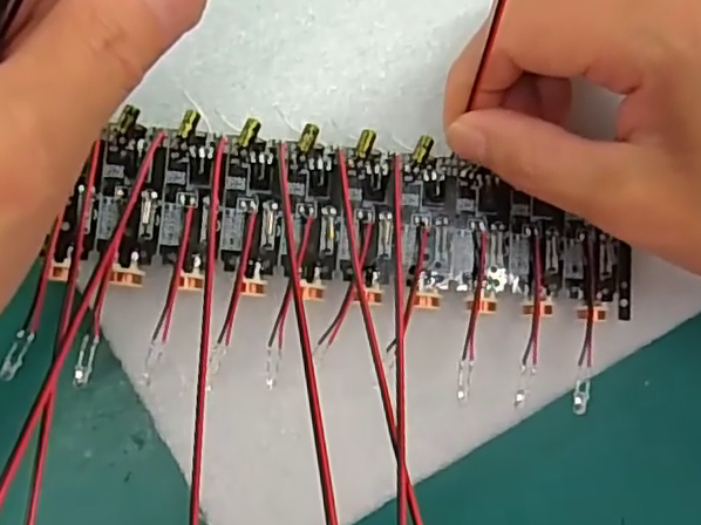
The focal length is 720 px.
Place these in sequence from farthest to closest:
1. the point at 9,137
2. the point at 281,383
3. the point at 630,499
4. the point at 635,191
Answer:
1. the point at 630,499
2. the point at 281,383
3. the point at 635,191
4. the point at 9,137

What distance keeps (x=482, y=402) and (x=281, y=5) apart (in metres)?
0.124

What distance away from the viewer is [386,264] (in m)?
0.195

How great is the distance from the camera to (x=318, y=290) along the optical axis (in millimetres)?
190

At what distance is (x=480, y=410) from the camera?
0.660 ft

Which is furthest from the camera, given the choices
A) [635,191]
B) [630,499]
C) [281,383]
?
[630,499]

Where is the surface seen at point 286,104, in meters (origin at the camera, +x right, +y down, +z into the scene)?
(-0.018, -0.043, 0.198)

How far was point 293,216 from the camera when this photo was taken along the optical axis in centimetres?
19.3

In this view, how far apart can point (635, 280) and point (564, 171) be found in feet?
0.180

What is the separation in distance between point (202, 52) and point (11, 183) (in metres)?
0.102

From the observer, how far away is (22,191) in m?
0.106

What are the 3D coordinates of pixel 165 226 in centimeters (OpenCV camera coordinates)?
(-4.8, -0.9, 18.8)

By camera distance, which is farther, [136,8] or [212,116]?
[212,116]

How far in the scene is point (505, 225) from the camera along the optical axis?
20.1cm

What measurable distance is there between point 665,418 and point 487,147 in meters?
0.104

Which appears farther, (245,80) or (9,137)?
(245,80)

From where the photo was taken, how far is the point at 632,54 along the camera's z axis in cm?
14.8

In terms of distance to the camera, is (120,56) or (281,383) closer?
(120,56)

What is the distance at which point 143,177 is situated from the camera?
189 millimetres

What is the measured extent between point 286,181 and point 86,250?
2.14 inches

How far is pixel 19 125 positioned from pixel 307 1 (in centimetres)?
11.4

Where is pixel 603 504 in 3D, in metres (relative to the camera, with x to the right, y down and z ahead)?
(0.075, 0.072, 0.214)

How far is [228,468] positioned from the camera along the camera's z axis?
191 millimetres
